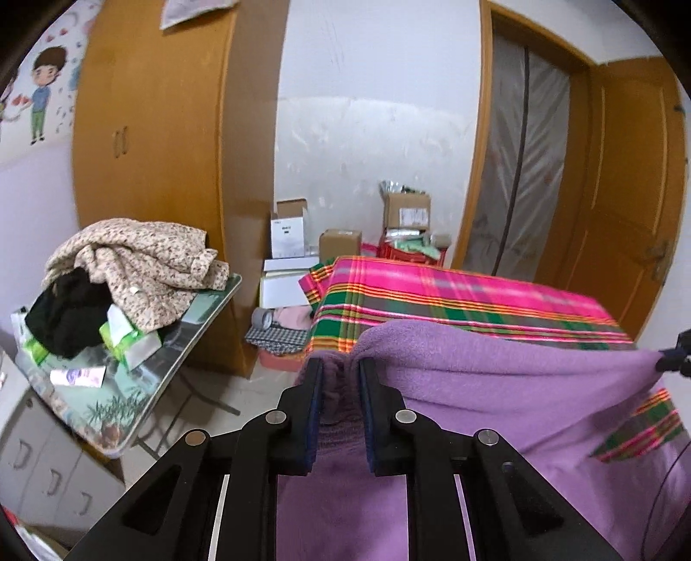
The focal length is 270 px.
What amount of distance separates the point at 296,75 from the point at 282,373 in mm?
1408

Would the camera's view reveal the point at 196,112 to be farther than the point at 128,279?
Yes

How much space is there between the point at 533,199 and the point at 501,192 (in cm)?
27.4

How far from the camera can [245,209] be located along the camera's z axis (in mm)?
904

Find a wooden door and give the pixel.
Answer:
[626,172]

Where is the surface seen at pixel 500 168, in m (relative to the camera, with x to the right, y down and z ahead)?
(0.967, -0.790, 1.297)

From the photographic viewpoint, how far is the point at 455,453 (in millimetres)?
60

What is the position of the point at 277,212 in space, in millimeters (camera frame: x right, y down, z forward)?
(-331, -417, 1243)

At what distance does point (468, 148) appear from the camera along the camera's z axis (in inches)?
41.02

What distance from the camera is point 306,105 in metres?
0.996

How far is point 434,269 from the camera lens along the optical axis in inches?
21.86

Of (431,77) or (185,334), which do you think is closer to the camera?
(185,334)

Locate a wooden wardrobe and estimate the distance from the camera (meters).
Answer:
[151,129], 0.543 meters

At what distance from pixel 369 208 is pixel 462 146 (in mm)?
570

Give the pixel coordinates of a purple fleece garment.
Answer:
[496, 388]

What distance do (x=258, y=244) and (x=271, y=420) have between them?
112.5cm

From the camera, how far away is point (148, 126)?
21.10 inches

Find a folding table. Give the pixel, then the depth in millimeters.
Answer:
(207, 311), 575 millimeters

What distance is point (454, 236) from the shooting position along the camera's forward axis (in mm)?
1272

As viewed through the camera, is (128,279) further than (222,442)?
Yes

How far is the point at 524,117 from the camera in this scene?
109.4cm
